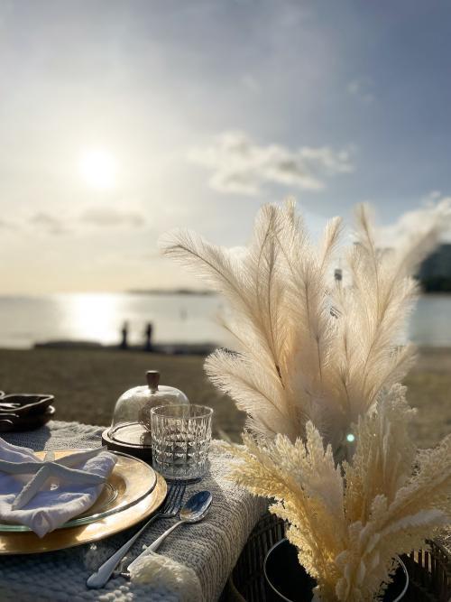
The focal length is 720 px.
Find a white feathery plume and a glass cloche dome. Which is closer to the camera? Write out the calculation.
White feathery plume: at (302, 320), depth ≈ 96.3 cm
Glass cloche dome: at (139, 415), depth ≈ 116.5 cm
Depths: 96.3 < 116.5
Closer to the camera: white feathery plume
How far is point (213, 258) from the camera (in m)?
0.977
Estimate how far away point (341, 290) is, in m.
1.015
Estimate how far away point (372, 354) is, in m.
0.970
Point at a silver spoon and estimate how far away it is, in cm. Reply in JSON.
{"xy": [185, 516], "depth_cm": 87.6}
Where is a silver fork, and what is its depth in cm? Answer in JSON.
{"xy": [124, 550], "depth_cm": 79.4}
